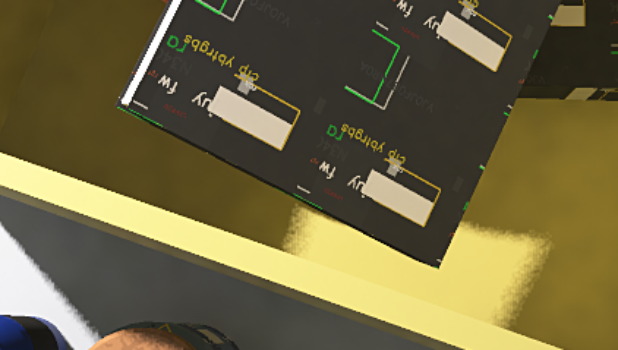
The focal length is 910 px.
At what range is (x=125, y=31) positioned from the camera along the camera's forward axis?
53.4 cm

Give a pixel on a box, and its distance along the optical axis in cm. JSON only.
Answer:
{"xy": [596, 38], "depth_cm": 49.6}

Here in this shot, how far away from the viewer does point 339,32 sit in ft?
1.160

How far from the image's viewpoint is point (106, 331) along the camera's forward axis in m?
0.508

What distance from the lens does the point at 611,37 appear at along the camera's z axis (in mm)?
495
